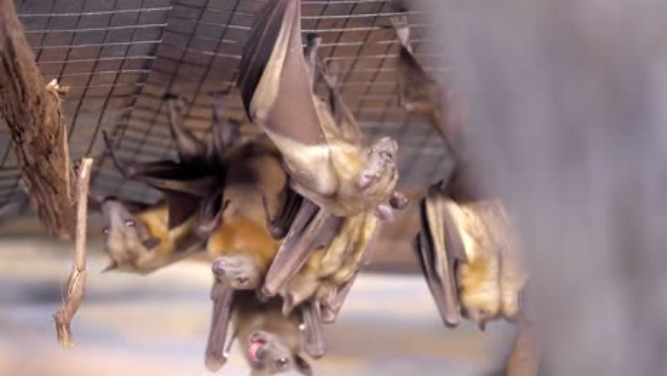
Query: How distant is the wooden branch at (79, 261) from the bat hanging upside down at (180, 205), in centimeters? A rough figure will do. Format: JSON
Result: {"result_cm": 48}
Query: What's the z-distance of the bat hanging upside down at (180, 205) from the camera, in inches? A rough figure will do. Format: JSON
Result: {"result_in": 91}
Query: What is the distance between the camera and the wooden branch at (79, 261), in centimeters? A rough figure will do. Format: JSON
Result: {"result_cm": 184}
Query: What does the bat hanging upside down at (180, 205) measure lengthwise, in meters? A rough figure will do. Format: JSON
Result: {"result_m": 0.23}
